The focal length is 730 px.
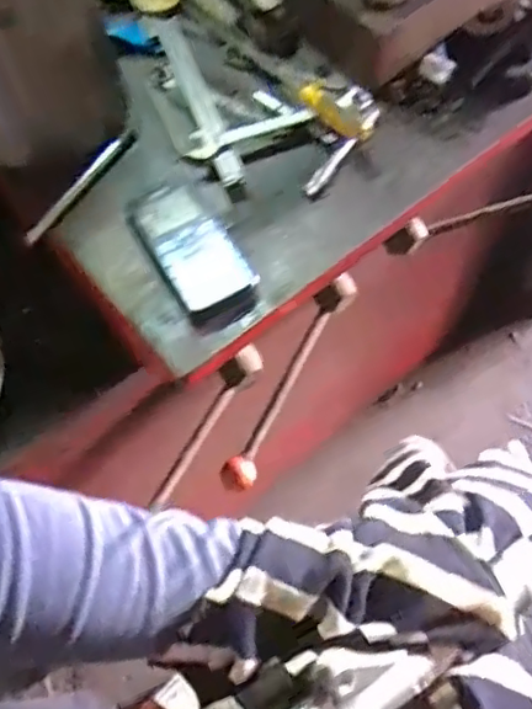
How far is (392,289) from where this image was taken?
101.2 centimetres

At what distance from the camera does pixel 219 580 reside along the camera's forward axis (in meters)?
0.380

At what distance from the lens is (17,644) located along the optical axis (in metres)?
0.349

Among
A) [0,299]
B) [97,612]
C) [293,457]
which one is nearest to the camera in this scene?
[97,612]

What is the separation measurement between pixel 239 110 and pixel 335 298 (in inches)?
8.88

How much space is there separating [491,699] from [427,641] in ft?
0.179

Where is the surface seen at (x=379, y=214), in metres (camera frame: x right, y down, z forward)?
(0.083, -0.100, 0.524)

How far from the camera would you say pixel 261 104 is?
55.7cm

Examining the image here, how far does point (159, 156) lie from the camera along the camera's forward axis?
0.556 metres

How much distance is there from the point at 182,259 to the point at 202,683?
0.270 metres

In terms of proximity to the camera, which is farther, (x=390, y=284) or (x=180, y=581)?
(x=390, y=284)

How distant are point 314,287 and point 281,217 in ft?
0.196

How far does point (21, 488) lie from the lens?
0.376m

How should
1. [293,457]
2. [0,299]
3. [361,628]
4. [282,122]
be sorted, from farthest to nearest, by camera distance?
[293,457] → [0,299] → [282,122] → [361,628]

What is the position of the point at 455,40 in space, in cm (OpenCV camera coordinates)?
(15.0, -24.7, 57.6)

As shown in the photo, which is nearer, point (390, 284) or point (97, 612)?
point (97, 612)

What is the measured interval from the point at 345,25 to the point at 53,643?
47.8cm

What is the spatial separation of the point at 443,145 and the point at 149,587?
381 millimetres

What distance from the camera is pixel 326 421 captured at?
1.180m

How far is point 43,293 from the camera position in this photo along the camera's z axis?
0.669 metres

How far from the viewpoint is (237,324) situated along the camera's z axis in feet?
1.629

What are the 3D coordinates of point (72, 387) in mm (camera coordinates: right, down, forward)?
(-172, 30, 652)

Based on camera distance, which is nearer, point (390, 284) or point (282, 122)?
point (282, 122)
